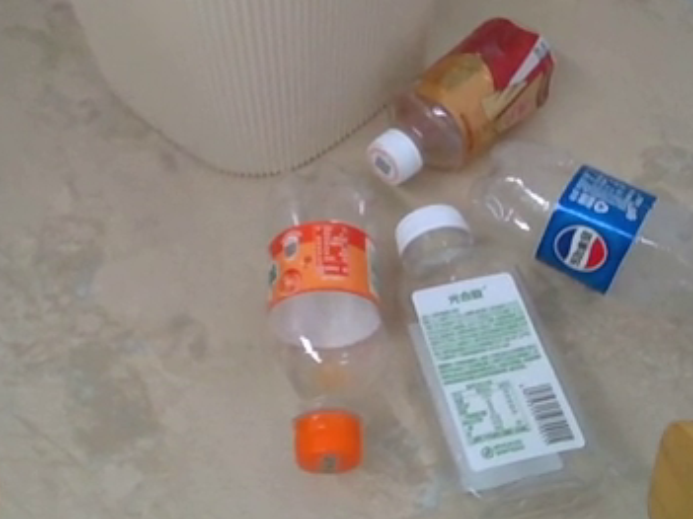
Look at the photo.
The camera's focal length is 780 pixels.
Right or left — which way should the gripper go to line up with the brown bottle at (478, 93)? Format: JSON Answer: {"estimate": "right"}
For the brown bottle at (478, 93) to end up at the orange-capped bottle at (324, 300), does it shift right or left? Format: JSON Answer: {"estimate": "left"}
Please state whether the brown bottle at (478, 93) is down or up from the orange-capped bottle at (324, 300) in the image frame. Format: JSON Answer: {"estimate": "up"}
